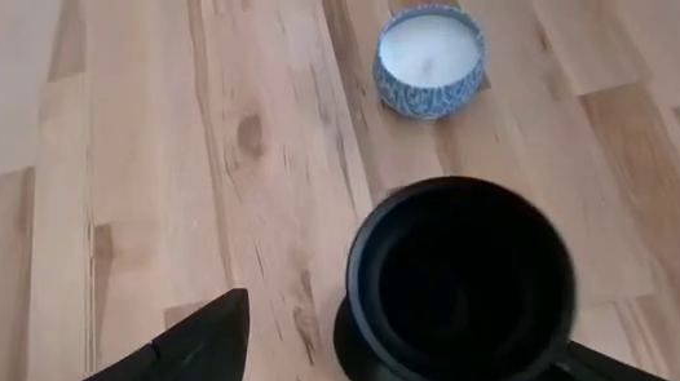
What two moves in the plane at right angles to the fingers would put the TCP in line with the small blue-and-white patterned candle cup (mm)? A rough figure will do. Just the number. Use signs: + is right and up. +56, +67
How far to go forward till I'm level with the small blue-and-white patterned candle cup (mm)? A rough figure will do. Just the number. 166
